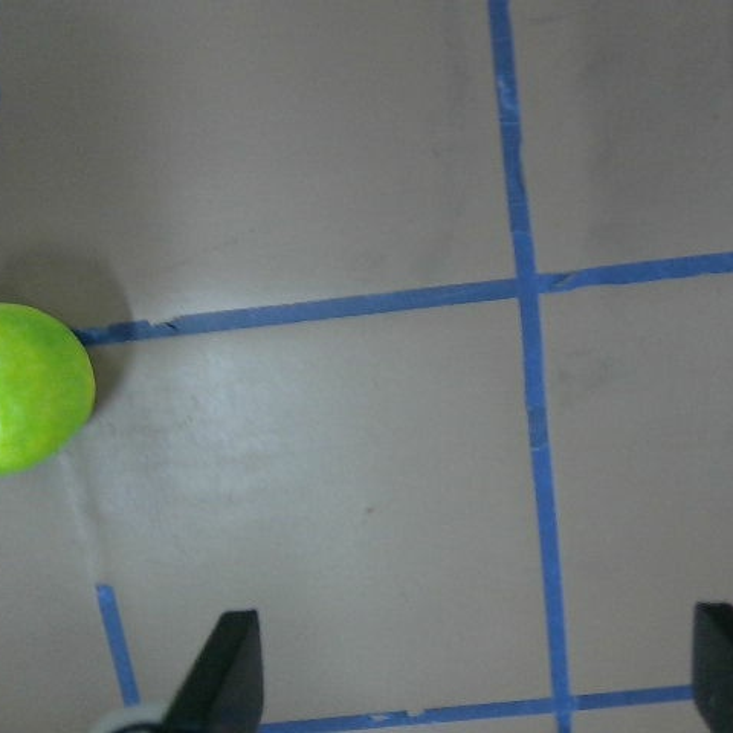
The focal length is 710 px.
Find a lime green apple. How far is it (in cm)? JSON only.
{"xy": [11, 381], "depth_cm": 30.8}
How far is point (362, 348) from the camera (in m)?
0.359
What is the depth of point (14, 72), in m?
0.330
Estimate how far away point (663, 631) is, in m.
0.394
